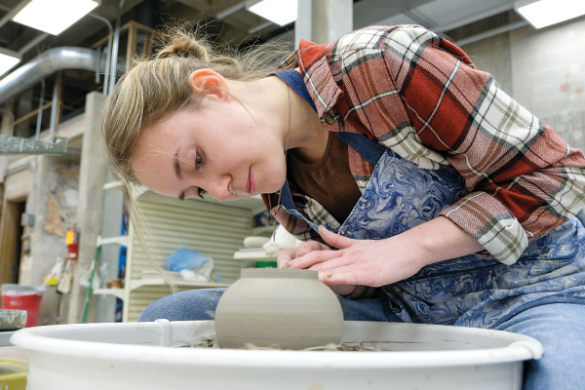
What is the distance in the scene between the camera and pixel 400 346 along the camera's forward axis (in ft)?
2.36

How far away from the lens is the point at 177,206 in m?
2.71

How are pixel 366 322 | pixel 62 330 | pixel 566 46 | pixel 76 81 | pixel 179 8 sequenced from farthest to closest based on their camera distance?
pixel 76 81 > pixel 179 8 > pixel 566 46 > pixel 366 322 > pixel 62 330

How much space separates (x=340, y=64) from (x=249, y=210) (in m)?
2.24

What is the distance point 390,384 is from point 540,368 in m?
0.21

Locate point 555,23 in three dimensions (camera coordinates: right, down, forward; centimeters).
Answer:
(150, -97, 269)

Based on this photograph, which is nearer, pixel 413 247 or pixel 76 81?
pixel 413 247

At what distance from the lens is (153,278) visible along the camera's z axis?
7.84ft

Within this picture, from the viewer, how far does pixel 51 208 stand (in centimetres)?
484

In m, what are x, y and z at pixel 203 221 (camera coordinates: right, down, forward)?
(-0.53, 0.16, 2.83)

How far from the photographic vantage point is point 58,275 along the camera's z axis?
3.96m

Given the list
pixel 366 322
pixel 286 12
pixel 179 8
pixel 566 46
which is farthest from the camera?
pixel 179 8

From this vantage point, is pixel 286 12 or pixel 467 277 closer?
pixel 467 277

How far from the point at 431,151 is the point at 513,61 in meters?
2.36

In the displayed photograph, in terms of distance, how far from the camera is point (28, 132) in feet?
18.6

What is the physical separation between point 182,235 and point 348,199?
1.97m

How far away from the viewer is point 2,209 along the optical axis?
5871 mm

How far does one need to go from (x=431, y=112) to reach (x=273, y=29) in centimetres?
311

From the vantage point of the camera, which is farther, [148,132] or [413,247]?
[148,132]

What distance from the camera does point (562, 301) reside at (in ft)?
2.37

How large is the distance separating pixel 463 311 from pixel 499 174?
259 mm

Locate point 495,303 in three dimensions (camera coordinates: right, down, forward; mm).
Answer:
(339, 181, 788)

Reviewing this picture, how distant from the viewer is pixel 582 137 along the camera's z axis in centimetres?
237
